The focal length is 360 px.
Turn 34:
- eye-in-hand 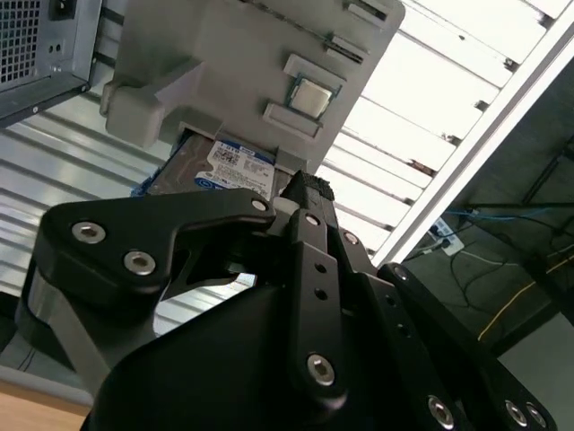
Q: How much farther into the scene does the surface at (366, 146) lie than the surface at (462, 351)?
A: The surface at (366, 146) sits 270 mm further back.
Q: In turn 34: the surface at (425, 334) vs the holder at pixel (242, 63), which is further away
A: The holder at pixel (242, 63) is the more distant one.
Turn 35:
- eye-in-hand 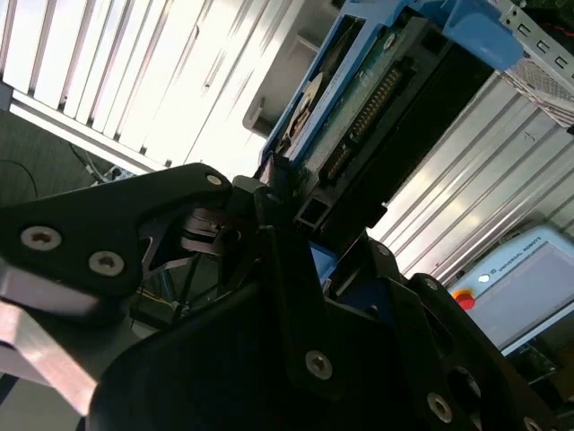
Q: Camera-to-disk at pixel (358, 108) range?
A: Somewhere near 111 mm.
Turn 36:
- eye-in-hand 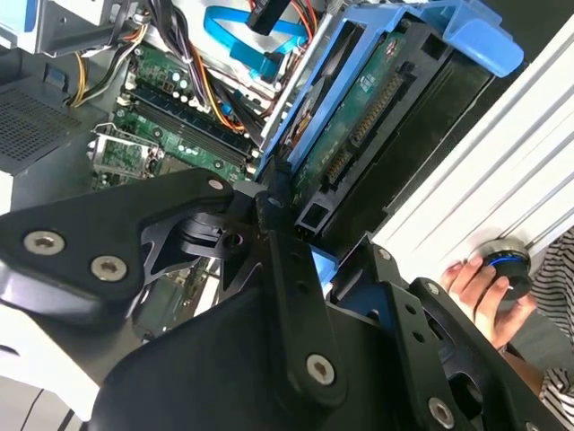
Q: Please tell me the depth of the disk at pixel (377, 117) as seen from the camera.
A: About 114 mm from the camera.
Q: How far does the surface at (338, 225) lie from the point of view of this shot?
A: It's about 129 mm away.
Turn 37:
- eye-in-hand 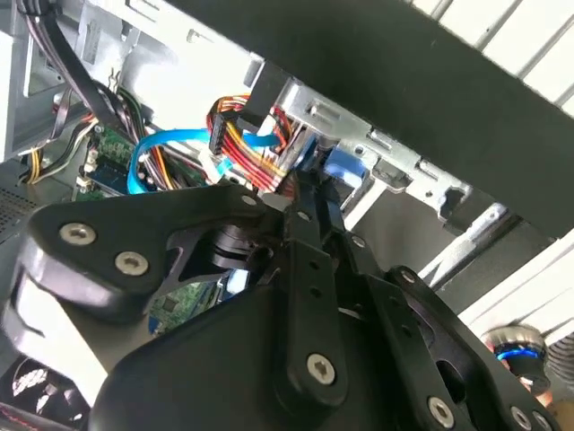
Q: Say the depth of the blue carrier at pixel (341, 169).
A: Looks like 144 mm.
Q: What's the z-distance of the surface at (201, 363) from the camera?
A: 64 mm or so.
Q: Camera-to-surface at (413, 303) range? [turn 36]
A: It's 99 mm away.
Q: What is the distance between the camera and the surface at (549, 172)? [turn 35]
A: Close to 529 mm.
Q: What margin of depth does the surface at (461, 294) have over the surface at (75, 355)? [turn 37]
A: Estimated 92 mm.
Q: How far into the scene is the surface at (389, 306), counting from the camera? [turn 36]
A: It's about 95 mm away.
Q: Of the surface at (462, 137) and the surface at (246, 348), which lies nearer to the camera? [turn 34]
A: Closer: the surface at (246, 348)
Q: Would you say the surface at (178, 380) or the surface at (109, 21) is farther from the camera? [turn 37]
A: Farther: the surface at (109, 21)
